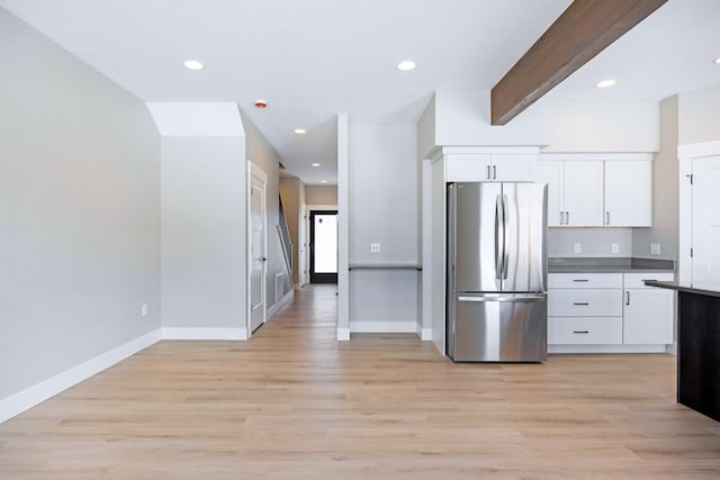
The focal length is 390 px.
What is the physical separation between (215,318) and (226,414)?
6.96 ft

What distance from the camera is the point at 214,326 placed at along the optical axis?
4590 mm

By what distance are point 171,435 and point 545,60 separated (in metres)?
3.48

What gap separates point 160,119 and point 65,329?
2.44 metres

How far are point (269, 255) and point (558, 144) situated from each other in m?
4.13

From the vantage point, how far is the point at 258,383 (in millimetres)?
3209

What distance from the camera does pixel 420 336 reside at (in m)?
4.70

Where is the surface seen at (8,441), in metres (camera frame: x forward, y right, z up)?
(2.27, -2.04, -1.17)

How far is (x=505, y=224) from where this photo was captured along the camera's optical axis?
3664 millimetres

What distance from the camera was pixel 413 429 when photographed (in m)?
2.42

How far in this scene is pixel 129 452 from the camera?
85.5 inches

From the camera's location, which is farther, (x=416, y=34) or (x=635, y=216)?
(x=635, y=216)

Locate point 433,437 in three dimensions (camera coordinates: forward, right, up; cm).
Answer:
(233, 44, -118)

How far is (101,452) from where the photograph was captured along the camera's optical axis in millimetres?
2178

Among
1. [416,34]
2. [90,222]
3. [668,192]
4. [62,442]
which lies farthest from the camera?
[668,192]

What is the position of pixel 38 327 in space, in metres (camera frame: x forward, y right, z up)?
(2.80, -2.30, -0.63)

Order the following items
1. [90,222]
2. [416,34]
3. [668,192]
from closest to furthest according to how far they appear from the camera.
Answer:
1. [416,34]
2. [90,222]
3. [668,192]

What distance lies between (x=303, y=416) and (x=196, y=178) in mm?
3131

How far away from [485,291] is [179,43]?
3.30 m

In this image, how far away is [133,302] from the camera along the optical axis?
4.01m

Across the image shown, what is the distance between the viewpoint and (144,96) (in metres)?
4.04

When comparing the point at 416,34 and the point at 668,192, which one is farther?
the point at 668,192

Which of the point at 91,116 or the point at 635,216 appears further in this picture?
the point at 635,216
